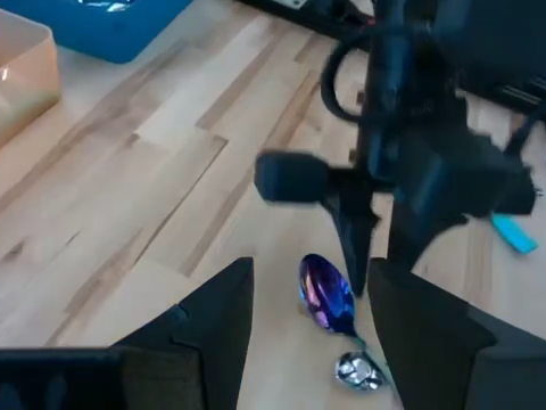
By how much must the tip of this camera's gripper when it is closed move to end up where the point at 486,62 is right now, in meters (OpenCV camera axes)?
(0.078, -0.080, 0.044)

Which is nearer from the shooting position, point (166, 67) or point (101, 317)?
point (101, 317)

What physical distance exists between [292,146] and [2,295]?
28.9cm

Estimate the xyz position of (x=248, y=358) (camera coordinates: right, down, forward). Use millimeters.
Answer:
(-18, 112, 268)

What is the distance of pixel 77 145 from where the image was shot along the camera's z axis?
358 millimetres

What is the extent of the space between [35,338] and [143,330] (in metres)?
0.24

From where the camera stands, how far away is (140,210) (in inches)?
12.87

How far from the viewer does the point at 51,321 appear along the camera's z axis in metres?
0.26

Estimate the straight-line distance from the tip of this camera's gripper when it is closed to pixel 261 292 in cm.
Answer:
19.8

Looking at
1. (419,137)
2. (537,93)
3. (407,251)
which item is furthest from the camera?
(537,93)

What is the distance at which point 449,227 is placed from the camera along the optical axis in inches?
9.62

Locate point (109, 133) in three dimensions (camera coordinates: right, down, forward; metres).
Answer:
(-0.164, -0.071, 0.372)

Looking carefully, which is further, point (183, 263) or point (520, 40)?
point (183, 263)

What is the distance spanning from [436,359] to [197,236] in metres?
0.27

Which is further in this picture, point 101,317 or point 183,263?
point 183,263

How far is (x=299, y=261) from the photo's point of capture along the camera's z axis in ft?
1.06

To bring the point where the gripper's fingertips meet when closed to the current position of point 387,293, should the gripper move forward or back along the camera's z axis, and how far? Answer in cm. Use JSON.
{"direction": "back", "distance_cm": 1.9}

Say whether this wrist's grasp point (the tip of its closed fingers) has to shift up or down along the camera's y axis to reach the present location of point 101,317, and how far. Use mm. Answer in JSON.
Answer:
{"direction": "down", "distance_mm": 62}

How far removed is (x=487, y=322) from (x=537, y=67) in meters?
0.14

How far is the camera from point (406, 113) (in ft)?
0.72

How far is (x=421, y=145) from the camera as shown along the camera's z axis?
195 millimetres

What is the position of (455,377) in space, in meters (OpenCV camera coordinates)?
(0.032, 0.030, 0.062)

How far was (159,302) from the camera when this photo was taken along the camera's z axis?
0.28 meters

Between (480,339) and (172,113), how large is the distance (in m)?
0.39

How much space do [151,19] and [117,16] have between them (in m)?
0.07

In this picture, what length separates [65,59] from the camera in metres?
0.43

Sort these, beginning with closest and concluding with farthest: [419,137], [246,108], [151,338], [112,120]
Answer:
[151,338], [419,137], [112,120], [246,108]
